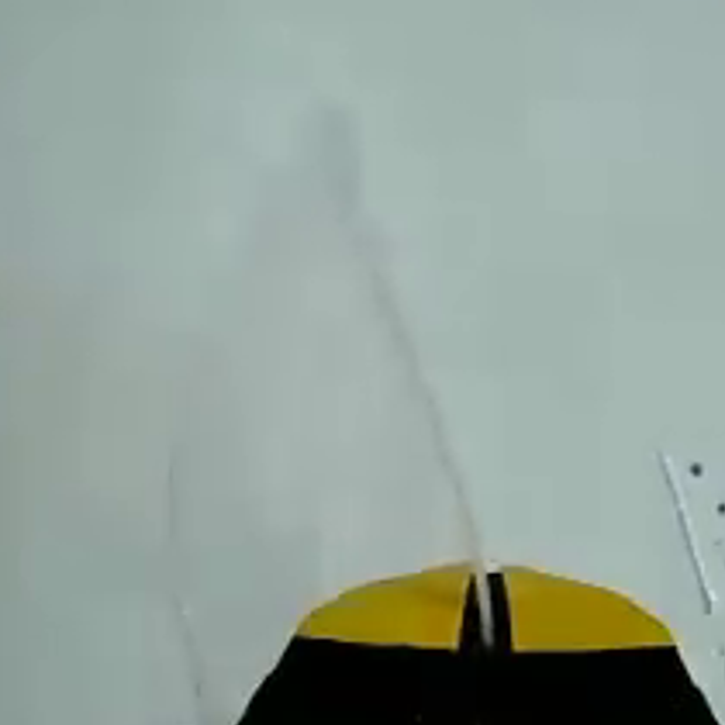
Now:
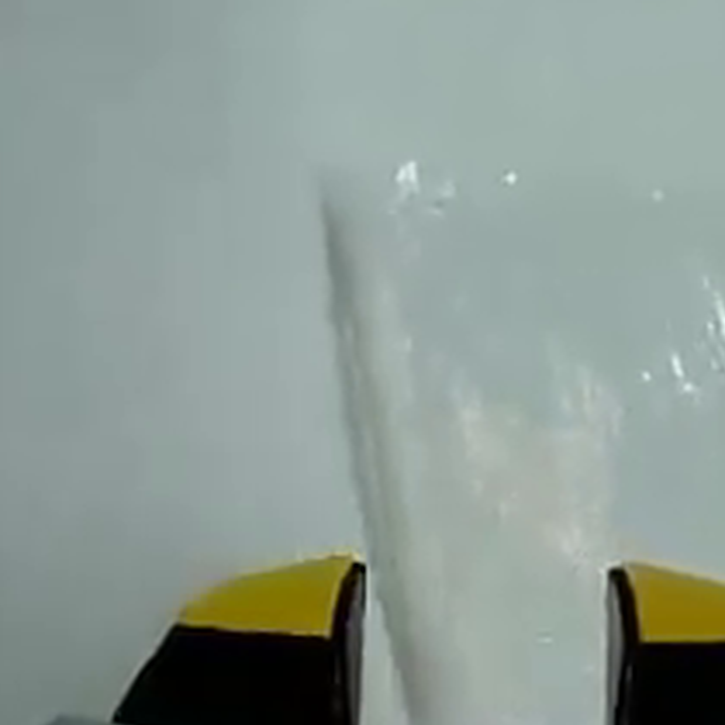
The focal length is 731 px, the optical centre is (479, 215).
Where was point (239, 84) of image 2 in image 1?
out of view
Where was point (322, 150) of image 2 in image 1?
out of view
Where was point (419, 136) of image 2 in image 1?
[50, 425]
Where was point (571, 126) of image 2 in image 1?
[177, 413]
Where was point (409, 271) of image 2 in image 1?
[22, 530]
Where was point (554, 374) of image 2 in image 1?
[109, 612]
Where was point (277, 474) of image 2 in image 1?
out of view
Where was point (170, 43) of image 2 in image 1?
out of view
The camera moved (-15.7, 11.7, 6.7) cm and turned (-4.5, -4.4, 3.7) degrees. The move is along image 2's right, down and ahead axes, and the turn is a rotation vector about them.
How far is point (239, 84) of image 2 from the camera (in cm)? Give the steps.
In image 1: out of view, so can't triangulate
Depth ≈ 23.9 cm
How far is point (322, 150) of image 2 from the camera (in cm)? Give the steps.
In image 1: out of view, so can't triangulate
Depth ≈ 23.7 cm
